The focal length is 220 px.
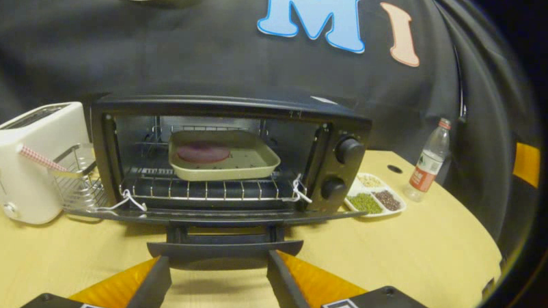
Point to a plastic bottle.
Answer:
(427, 160)

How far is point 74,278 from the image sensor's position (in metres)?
0.14

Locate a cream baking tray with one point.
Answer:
(247, 166)

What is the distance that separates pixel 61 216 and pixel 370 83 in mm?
907

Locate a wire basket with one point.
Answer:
(76, 184)

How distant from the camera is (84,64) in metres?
0.35

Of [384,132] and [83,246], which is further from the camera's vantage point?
[384,132]

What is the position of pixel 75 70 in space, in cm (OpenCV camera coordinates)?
(-47.9, -26.0, 34.3)

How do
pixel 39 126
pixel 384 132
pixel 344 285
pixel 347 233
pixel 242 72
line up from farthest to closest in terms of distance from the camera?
1. pixel 384 132
2. pixel 242 72
3. pixel 347 233
4. pixel 39 126
5. pixel 344 285

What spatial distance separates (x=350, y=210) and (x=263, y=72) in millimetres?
428

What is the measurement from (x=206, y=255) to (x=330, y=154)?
0.21 metres

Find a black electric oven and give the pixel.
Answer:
(225, 150)

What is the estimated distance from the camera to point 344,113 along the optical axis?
277mm

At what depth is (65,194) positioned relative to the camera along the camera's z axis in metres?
0.21

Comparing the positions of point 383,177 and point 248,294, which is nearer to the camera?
point 248,294

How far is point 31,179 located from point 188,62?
0.45 meters

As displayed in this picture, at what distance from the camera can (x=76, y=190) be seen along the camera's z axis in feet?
0.71

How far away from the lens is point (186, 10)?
1.296 ft

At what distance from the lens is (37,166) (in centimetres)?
16.5

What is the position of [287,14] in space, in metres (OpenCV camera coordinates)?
(0.070, -0.431, 0.487)

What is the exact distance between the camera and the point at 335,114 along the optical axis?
10.48 inches

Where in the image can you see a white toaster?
(24,160)
